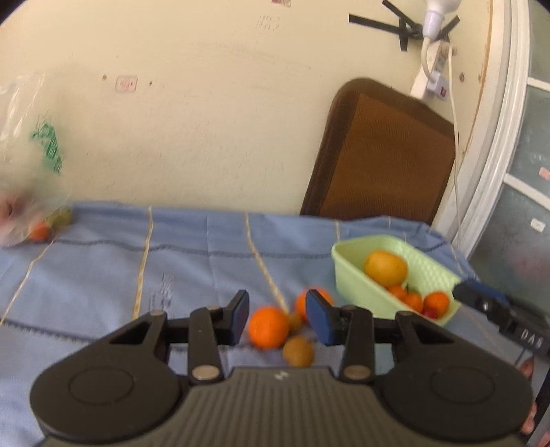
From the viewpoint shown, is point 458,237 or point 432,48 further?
point 458,237

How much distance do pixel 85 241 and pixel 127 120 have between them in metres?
0.185

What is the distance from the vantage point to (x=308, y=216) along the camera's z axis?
469mm

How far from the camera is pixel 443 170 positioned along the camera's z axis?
51.4 centimetres

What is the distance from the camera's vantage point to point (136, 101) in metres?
0.292

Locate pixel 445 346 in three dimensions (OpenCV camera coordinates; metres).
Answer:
(0.051, 0.034, 0.063)

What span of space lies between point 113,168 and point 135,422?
402 mm

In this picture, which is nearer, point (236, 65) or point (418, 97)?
point (236, 65)

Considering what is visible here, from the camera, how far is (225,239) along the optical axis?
1.281 ft

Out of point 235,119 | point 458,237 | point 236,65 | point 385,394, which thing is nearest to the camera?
point 385,394

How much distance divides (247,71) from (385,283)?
1.174 feet

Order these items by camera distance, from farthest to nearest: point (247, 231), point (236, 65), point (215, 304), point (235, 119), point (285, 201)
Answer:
point (285, 201), point (247, 231), point (235, 119), point (236, 65), point (215, 304)

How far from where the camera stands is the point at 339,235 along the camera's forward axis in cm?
44.5

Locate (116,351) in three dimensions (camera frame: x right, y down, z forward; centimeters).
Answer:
(-5.0, 3.4, 6.0)

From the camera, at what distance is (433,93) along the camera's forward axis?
36.5 cm

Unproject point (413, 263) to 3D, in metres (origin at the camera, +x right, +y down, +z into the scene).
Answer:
(0.216, 0.043, 0.381)

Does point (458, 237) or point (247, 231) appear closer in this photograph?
point (247, 231)

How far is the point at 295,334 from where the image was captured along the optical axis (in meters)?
0.237

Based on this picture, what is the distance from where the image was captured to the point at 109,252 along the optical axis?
0.276 meters

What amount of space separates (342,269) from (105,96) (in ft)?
1.361

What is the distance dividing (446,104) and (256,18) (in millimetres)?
443

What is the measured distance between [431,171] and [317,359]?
49.4 cm

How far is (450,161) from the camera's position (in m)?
0.505
